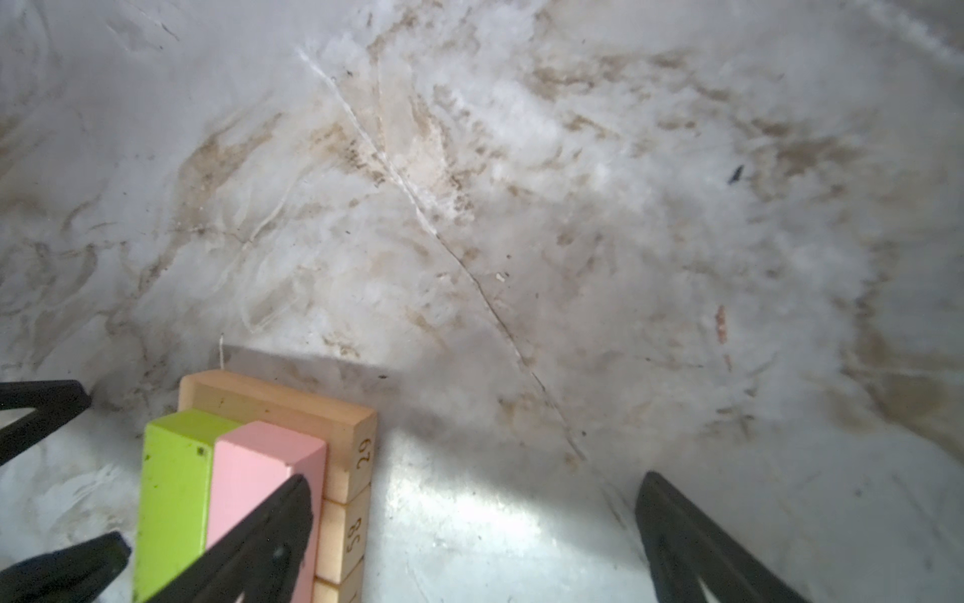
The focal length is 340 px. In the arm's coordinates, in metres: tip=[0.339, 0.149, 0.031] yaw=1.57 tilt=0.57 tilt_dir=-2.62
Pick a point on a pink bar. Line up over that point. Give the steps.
Pink bar: at (250, 470)
Where the gripper would land: (485, 465)
Error right in the image ≈ -0.062 m
Error up in the image ≈ 0.003 m
Image right, in the arm's axes = (cos(yaw), sin(yaw)) = (cos(1.57), sin(1.57)) = (0.001, 1.000)
Image up, in the arm's axes = (-sin(yaw), cos(yaw)) = (-1.000, 0.001)
Move = error right * image right + error up * image up = -0.062 * (0.001, 1.000) + 0.003 * (-1.000, 0.001) = (-0.003, -0.062) m
New position = tip + move = (0.339, 0.149) + (-0.003, -0.062) = (0.336, 0.087) m
Length of the move = sqrt((-0.003)^2 + (-0.062)^2) = 0.062 m
Lined up before the move (within 0.02 m)? 0.062 >= 0.02, so no
